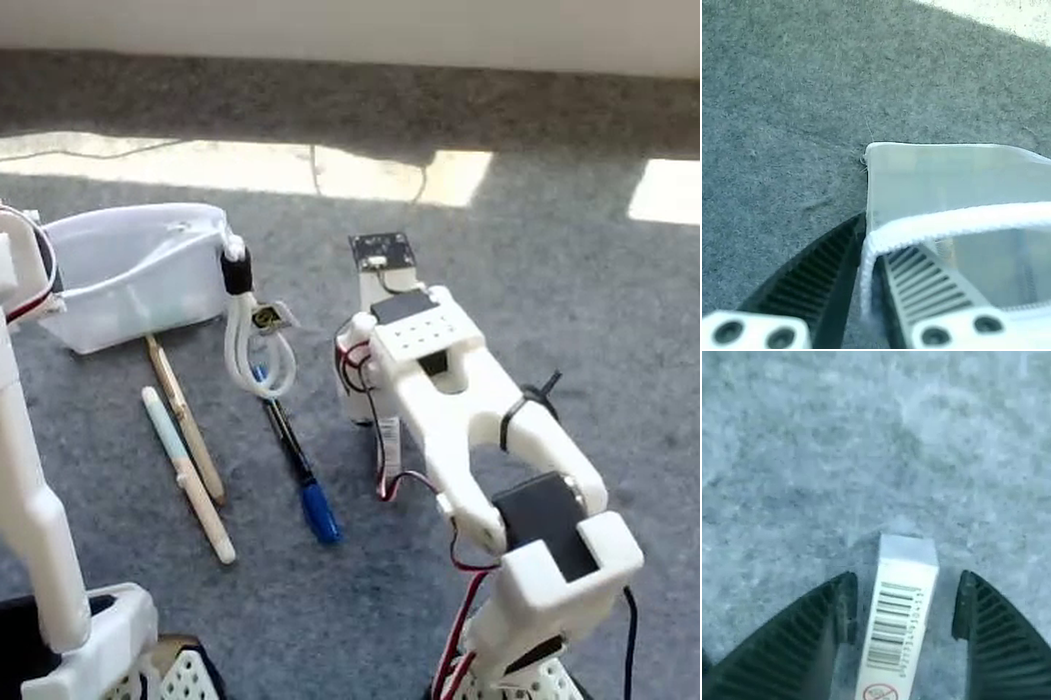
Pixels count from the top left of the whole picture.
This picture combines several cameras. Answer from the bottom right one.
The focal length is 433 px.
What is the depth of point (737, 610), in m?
0.132
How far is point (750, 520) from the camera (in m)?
0.120
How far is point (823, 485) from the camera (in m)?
0.116
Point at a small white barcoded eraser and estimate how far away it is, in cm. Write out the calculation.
Pixel: (897, 643)
Edges: (866, 630), (923, 640)
Apparent size = sqrt((923 - 866)^2 + (640 - 630)^2) = 58 px
True size ≈ 1.5 cm
Distance = focal length * true size / apparent size = 433 * 1.5 / 58 = 11.2 cm
